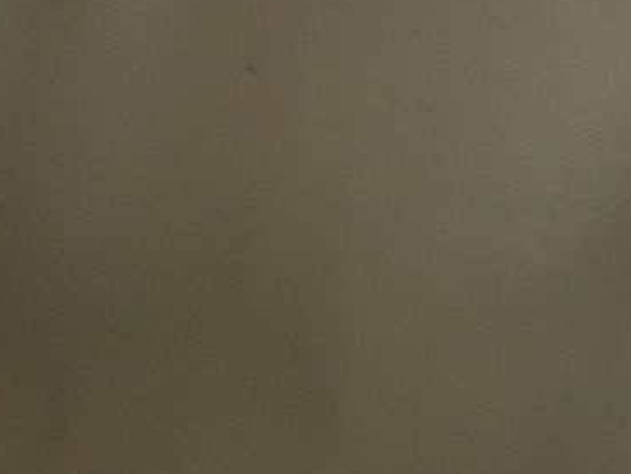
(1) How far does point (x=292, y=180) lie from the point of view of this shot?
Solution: 290 mm.
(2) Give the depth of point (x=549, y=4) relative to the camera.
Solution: 345 mm.
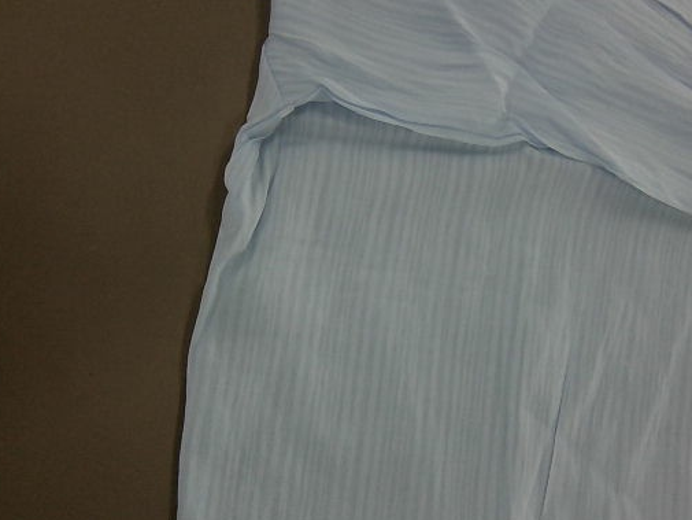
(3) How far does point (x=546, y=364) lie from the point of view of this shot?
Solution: 297 mm.
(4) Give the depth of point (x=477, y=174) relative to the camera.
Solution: 307 mm.
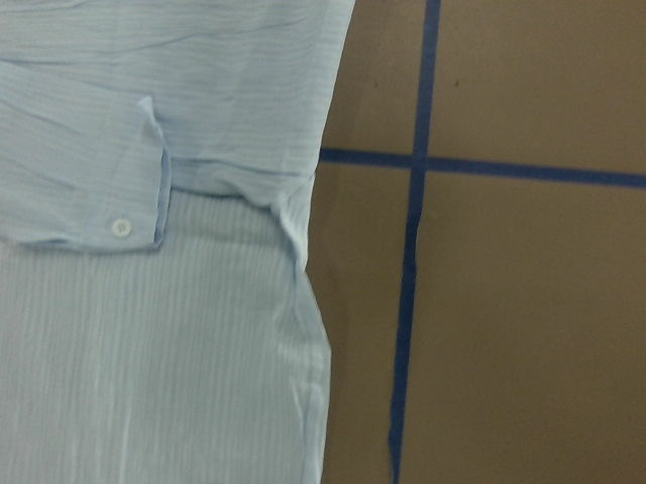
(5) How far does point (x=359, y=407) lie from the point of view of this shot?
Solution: 310 mm.
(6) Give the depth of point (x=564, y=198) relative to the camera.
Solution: 310 mm.
